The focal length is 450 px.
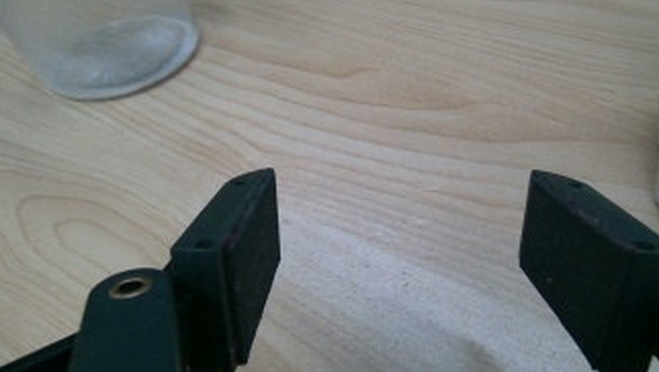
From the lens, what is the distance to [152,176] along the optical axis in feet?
0.572

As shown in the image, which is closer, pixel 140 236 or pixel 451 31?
pixel 140 236

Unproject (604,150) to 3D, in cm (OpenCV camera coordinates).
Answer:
(10.4, -1.4, 16.0)

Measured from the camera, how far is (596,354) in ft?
0.231

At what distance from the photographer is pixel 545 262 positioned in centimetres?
8.6

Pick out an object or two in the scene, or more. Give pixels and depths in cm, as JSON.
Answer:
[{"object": "jar", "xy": [84, 11], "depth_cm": 18.1}]

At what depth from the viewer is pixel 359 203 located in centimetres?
15.6

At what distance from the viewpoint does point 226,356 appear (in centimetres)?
7.2

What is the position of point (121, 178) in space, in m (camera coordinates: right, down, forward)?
(-0.079, -0.003, 0.176)

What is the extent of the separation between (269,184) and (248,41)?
0.157 metres

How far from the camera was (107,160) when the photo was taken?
183 millimetres

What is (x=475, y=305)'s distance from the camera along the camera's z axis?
0.126 m

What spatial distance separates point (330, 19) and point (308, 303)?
0.536ft

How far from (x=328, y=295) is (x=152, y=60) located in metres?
0.140

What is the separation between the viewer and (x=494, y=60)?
0.202m

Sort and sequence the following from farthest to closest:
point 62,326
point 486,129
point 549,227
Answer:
point 486,129 → point 62,326 → point 549,227

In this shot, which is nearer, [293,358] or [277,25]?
[293,358]

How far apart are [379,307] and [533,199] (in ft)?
0.191
